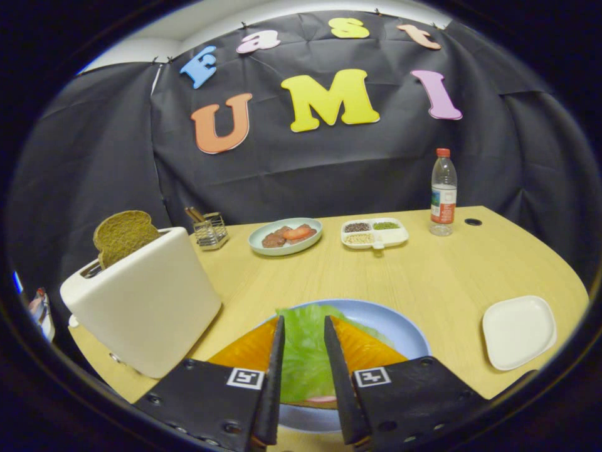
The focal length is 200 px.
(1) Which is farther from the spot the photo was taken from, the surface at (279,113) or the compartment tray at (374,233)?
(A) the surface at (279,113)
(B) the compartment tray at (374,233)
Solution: (A) the surface at (279,113)
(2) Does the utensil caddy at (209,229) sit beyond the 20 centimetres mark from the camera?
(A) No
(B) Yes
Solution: (B) Yes
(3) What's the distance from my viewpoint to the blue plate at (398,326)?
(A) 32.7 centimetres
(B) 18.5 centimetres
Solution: (B) 18.5 centimetres
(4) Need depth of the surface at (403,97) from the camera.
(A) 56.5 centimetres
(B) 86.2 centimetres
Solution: (A) 56.5 centimetres
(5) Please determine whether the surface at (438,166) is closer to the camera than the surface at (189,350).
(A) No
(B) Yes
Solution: (A) No
